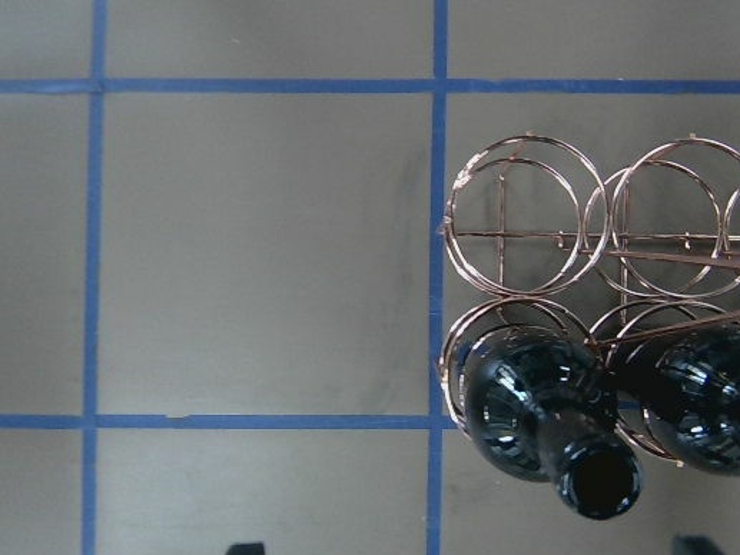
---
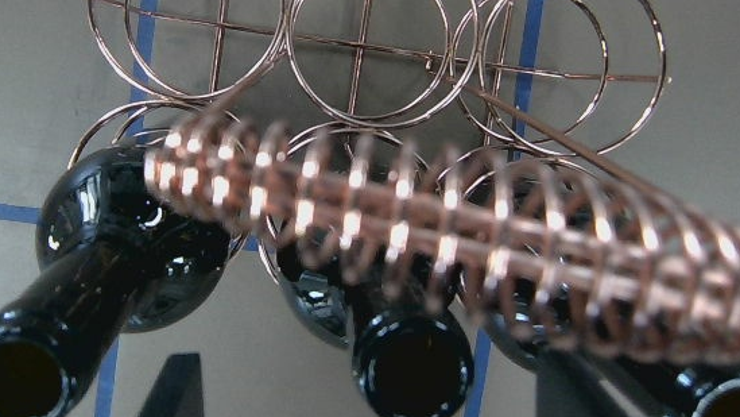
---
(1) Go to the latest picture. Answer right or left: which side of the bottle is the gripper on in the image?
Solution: Right
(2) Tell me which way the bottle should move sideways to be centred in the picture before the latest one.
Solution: Left
